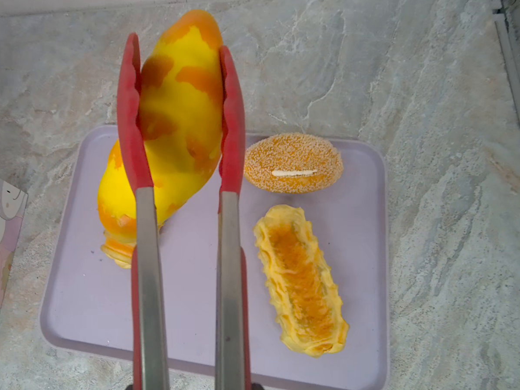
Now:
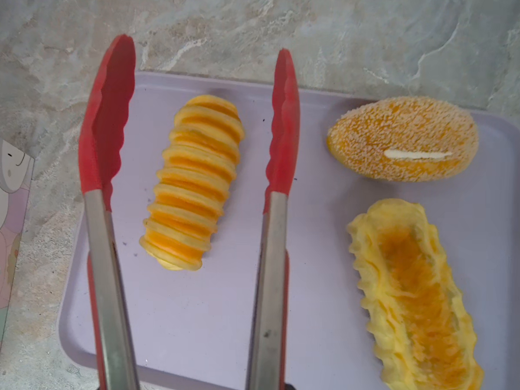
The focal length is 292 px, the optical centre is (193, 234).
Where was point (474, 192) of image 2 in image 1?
[350, 198]
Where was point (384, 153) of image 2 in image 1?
[272, 173]
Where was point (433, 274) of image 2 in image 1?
[308, 256]
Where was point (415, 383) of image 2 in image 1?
[297, 336]
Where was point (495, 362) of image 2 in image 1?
[372, 324]
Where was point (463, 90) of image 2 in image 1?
[340, 126]
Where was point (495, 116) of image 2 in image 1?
[359, 143]
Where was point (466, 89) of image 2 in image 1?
[342, 124]
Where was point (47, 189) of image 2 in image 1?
[34, 215]
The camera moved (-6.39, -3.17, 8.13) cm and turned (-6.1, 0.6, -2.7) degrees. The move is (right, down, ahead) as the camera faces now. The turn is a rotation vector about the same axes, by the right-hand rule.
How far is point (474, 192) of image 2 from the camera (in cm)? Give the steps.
In image 1: (350, 198)
Lens distortion: small
Corrected for the turn = (350, 198) rotated by (6.1, -0.6, 2.7) degrees = (351, 174)
Parallax in x = 351 − 474 = -123 px
Pixels from centre = 351 − 193 = 158 px
Depth = (focal length × move right − pixels from centre × move ahead) ÷ parallax = (292 × (-6.39) − 158 × 8.13) ÷ (-123) = (-1865.88 − 1284.54) ÷ (-123) = -3150.42 ÷ (-123) = 25.6 cm
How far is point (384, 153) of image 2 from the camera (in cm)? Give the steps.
In image 1: (272, 173)
Lens distortion: small
Corrected for the turn = (272, 173) rotated by (6.1, -0.6, 2.7) degrees = (274, 144)
Parallax in x = 274 − 384 = -110 px
Pixels from centre = 274 − 193 = 81 px
Depth = (focal length × move right − pixels from centre × move ahead) ÷ parallax = (292 × (-6.39) − 81 × 8.13) ÷ (-110) = (-1865.88 − 658.53) ÷ (-110) = -2524.41 ÷ (-110) = 22.9 cm
